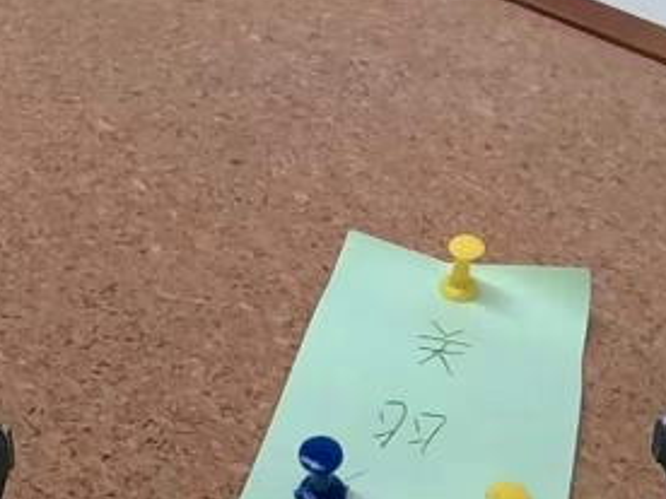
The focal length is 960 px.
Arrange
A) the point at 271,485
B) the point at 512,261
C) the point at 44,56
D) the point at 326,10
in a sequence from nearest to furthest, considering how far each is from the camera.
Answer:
the point at 271,485, the point at 512,261, the point at 44,56, the point at 326,10

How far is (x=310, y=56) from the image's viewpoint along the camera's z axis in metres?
0.27

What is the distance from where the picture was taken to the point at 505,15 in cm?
30.3

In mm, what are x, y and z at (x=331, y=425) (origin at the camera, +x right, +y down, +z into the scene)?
(0, 31, 163)

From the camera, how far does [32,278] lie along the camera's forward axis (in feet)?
0.60

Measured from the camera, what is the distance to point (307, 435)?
0.16 meters

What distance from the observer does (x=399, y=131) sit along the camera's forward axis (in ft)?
0.79

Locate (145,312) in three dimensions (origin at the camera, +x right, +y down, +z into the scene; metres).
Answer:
(-0.036, 0.012, 0.179)

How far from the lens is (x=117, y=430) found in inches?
6.13

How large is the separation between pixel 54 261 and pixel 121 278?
0.01 meters

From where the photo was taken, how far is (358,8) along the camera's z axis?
0.29 meters

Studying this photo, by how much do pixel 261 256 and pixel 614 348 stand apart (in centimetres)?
7.2

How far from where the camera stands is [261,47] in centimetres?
26.8

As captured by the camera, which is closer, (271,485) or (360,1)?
(271,485)

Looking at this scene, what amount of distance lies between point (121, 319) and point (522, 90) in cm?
13.8

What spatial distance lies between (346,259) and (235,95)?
70mm

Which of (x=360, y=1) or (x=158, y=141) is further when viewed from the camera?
(x=360, y=1)

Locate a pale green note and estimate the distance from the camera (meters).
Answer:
(428, 408), 0.168 meters
